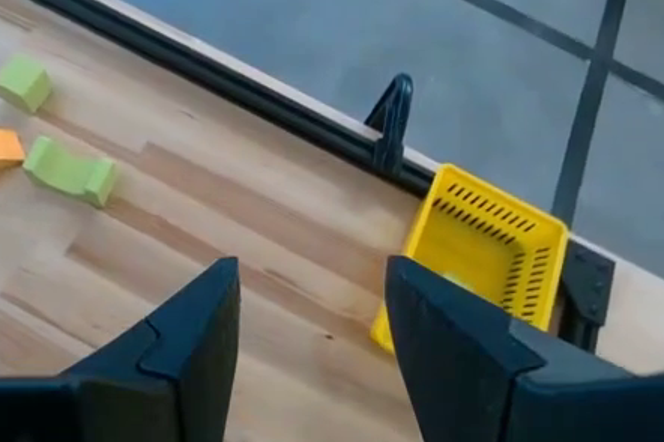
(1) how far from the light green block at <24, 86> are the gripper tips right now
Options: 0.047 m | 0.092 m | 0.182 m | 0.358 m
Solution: 0.358 m
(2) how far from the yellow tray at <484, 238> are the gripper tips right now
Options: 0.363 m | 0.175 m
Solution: 0.363 m
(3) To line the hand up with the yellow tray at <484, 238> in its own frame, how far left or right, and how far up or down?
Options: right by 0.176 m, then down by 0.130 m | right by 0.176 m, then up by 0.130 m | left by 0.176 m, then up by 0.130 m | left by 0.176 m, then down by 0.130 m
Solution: right by 0.176 m, then down by 0.130 m
